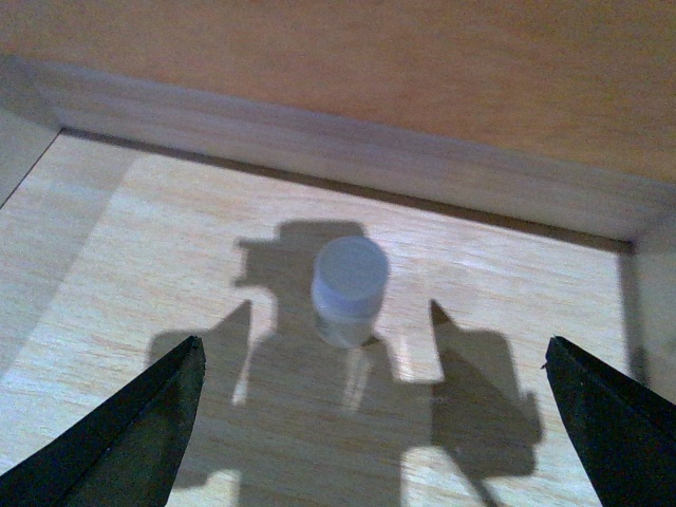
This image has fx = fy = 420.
**Could you tell me how far apart the spot at pixel column 355, row 278 and the medicine bottle seen at column 349, row 290 really are? In centimetres, please. Leave out the unit.**
0.5

**Could you tell me how far apart the spot at pixel column 193, row 382 and the spot at pixel column 200, row 330 really are? In centimetres, please. Leave out the unit.**
9.5

**Could you tell me how far apart the spot at pixel column 607, row 457 and the spot at pixel column 199, row 224 really are? In centimetres, please. Leave out the unit.**
18.8

**Could you tell me how far apart the spot at pixel column 311, row 185 and the spot at pixel column 292, row 409 really are? In centimetres, please. Leave out the unit.**
11.5

**How far into the scene is the medicine bottle seen at column 349, row 290, counting from the camera? In centimetres, please. Leave out the unit.**
13.7

**How far is the spot at pixel column 199, row 224 from where the picture was taken? In centimetres, please. Leave out the unit.**
21.2

